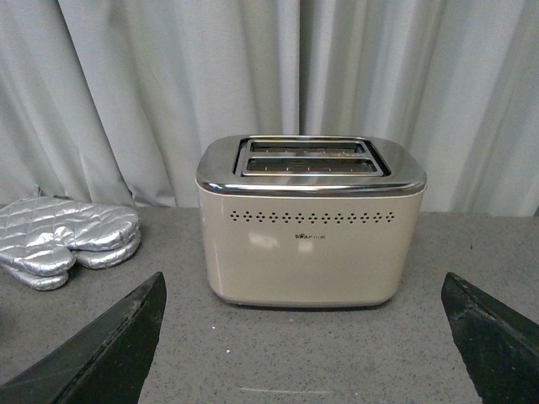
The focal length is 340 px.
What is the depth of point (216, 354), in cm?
37.3
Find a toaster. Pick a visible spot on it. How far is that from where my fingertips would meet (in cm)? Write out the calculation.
Where the fingertips would meet: at (296, 281), depth ≈ 10.0 cm
Toaster: at (309, 216), depth ≈ 34.1 cm
Ahead = object depth - fingertip depth = 34.1 - 10.0 = 24.1 cm
Right of the fingertips ≈ 3.2 cm
Down from the fingertips ≈ -1.2 cm
Total distance = √(ahead² + right² + down²) = √(24.1² + 3.2² + (-1.2)²) = 24.3 cm
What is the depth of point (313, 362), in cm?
36.5
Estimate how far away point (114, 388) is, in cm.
7.3
